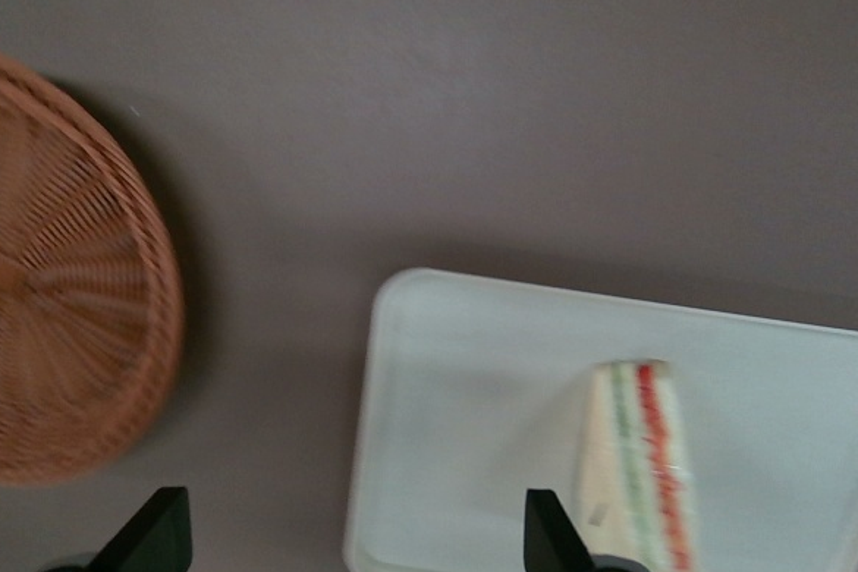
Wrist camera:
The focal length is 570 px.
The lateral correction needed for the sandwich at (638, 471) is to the right.
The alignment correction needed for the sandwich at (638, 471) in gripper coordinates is 6.2in to the right and 3.0in down.
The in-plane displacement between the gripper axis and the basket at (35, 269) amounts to 9.8in to the left and 1.7in up.
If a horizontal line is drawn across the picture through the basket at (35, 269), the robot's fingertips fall below it.
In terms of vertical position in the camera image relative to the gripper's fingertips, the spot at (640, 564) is further down.
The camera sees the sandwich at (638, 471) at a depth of 13.8in.
